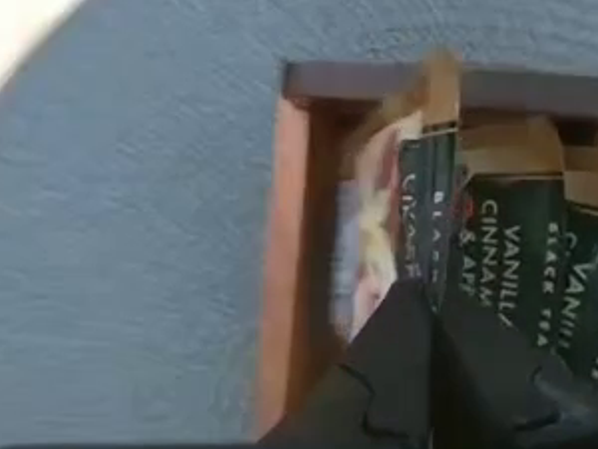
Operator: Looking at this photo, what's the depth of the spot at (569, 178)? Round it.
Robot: 5in
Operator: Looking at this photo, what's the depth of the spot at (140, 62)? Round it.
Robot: 8in
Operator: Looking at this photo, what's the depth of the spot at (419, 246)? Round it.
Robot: 4in
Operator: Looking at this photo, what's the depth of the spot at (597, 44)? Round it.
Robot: 7in
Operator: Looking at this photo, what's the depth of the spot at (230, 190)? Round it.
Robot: 8in
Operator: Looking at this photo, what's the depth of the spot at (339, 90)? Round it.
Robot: 5in
